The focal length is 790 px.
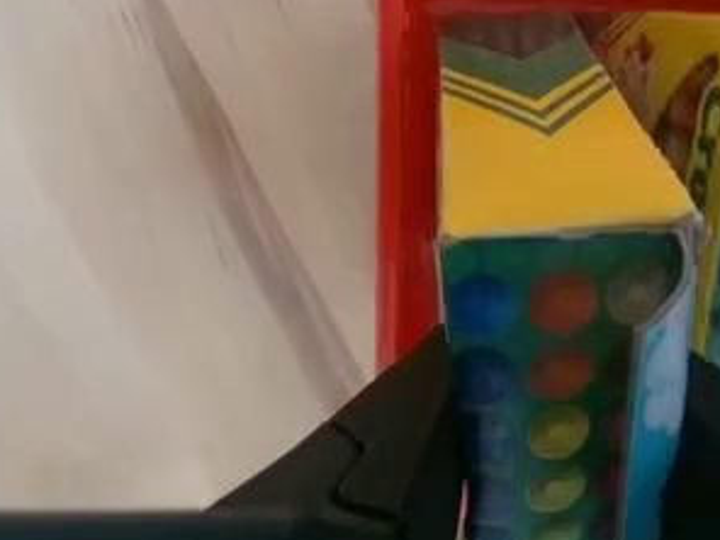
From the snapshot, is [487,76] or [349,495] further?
[487,76]

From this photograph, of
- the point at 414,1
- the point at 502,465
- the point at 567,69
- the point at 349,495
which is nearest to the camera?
the point at 349,495

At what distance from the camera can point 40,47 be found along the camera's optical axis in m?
0.198

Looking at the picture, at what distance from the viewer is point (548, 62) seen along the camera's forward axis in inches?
4.53

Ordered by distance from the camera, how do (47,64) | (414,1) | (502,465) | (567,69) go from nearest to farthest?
(502,465), (567,69), (414,1), (47,64)

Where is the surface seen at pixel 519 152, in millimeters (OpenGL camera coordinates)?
(19, 14, -90)

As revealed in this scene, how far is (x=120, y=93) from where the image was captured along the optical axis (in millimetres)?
202

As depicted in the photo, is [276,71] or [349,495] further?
[276,71]

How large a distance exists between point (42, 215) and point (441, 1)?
0.115m

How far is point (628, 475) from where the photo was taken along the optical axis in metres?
0.080

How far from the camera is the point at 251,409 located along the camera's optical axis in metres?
0.230

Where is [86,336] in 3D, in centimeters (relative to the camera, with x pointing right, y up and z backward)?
(-7.0, -1.7, -22.1)

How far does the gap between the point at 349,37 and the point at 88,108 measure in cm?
6.6

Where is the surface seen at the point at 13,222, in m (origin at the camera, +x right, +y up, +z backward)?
(-0.085, 0.012, -0.211)

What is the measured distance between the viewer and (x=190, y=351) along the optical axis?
0.224 metres

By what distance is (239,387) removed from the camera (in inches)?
8.97

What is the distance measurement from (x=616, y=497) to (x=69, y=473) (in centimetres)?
18.5

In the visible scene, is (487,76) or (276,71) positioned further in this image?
(276,71)

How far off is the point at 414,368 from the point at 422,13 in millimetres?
94

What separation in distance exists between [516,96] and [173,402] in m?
0.154

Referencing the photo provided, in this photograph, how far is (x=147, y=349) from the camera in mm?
223

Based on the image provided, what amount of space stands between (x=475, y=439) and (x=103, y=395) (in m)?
0.164

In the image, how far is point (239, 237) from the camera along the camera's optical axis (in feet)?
0.704
